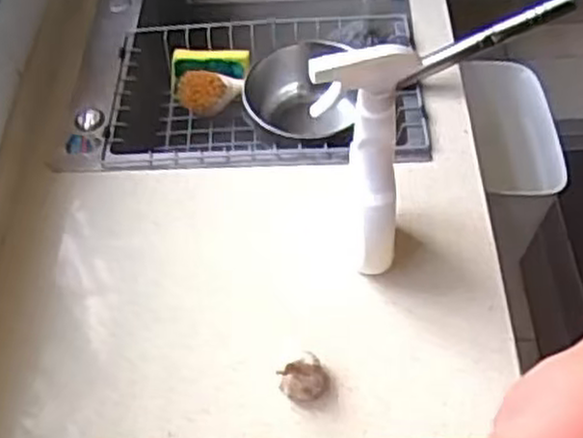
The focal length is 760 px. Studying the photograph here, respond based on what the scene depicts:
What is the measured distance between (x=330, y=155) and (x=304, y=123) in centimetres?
16.1

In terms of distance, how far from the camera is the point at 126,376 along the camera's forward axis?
0.73m

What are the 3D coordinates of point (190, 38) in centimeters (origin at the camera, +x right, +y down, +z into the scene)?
(-14.1, -25.1, 104.5)

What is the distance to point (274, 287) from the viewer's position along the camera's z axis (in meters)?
0.79

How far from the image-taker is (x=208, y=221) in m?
0.84

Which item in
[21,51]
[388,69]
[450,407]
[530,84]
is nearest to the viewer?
[388,69]

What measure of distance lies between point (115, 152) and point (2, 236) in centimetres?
17.2

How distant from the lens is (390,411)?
68.9 centimetres

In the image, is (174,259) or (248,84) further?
(248,84)

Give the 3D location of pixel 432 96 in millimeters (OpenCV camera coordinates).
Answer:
(170, -148, 923)

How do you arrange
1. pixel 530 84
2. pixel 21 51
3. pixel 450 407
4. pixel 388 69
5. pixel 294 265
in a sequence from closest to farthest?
1. pixel 388 69
2. pixel 450 407
3. pixel 294 265
4. pixel 21 51
5. pixel 530 84

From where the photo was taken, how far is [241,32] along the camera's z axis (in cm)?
106.0

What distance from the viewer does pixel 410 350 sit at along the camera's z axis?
2.377ft

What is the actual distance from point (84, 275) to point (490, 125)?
0.56 m

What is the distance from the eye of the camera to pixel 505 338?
725 millimetres

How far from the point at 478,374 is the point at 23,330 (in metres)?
0.44

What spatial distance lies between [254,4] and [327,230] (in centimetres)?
67.1

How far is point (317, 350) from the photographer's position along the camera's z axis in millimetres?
732

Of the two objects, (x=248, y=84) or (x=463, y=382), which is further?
(x=248, y=84)

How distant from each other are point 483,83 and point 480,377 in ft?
1.64

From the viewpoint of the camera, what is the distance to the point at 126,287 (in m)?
0.79

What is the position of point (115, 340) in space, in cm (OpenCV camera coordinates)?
(-17.7, 12.2, 75.3)

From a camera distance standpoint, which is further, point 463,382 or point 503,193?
point 503,193
